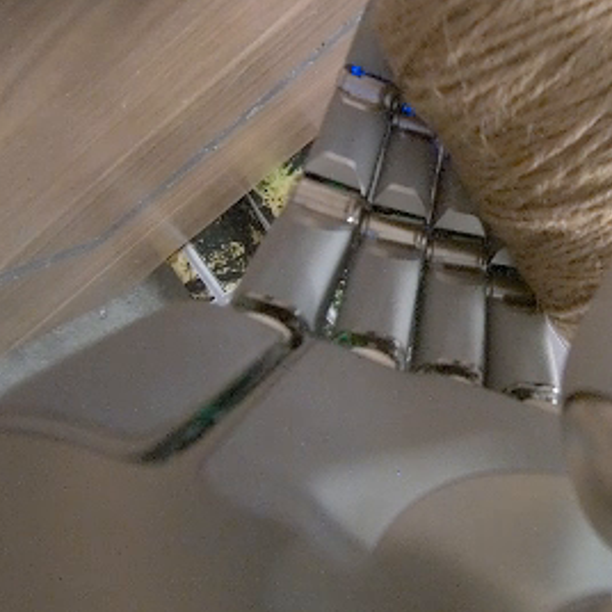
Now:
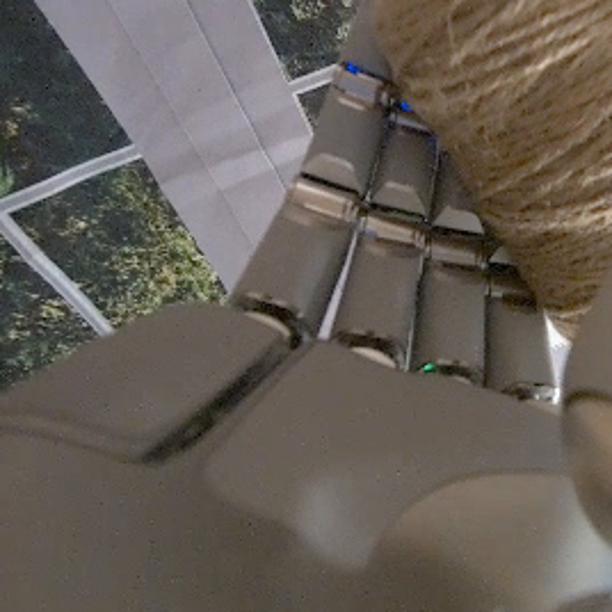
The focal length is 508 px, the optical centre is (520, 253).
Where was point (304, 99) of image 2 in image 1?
hidden
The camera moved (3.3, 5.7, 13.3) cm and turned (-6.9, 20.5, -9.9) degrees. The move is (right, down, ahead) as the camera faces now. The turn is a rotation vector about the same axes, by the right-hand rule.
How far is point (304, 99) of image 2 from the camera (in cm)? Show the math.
Match in image 1: hidden, so can't triangulate
Depth by eye ≈ 50.4 cm
